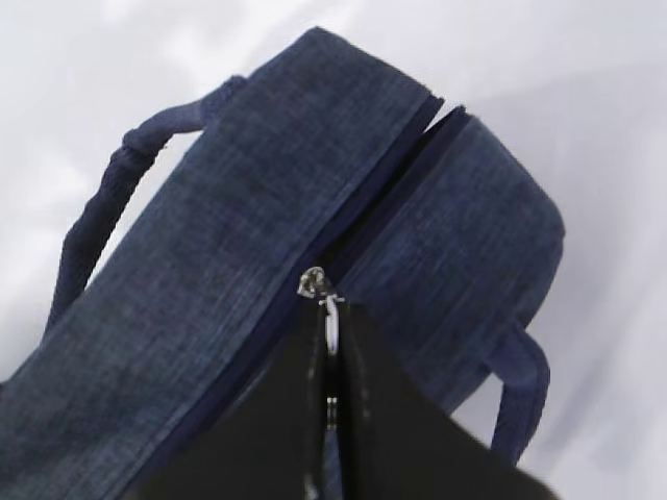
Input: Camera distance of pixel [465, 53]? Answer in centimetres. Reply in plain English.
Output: Depth: 34.7 centimeters.
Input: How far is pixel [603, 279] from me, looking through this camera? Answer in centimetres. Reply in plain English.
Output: Somewhere near 32.9 centimeters.
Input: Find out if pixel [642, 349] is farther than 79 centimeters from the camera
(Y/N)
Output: N
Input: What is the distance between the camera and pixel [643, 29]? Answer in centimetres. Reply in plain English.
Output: Close to 34.3 centimeters.
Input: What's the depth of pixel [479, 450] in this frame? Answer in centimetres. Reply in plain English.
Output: 6.6 centimeters from the camera.
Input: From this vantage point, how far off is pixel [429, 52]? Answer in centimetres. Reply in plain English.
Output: Roughly 34.8 centimeters from the viewpoint.
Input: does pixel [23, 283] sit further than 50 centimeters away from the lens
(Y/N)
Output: N
